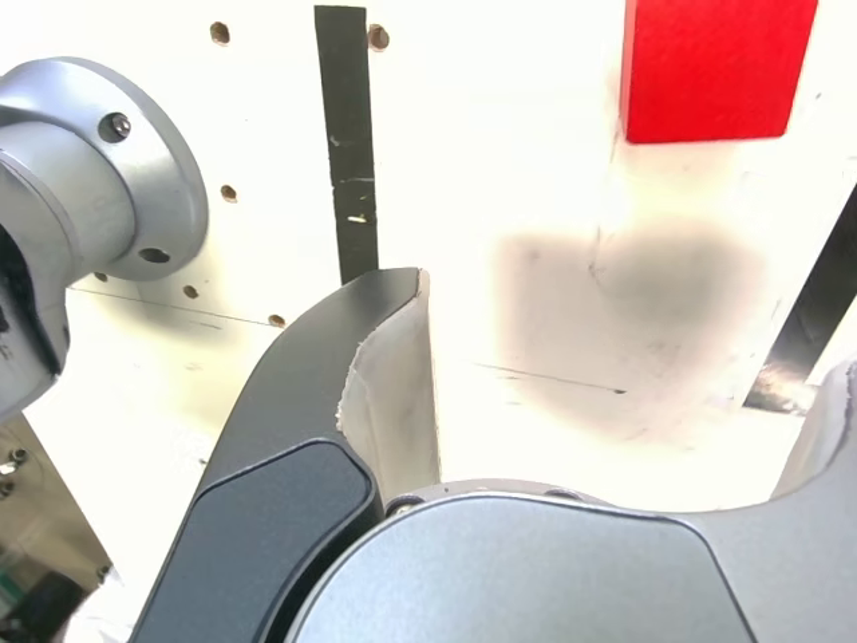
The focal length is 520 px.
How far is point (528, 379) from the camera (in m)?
0.256
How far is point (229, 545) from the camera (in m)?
0.063
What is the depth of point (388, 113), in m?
0.201
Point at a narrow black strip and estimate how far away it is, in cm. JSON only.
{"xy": [340, 26], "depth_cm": 18.8}
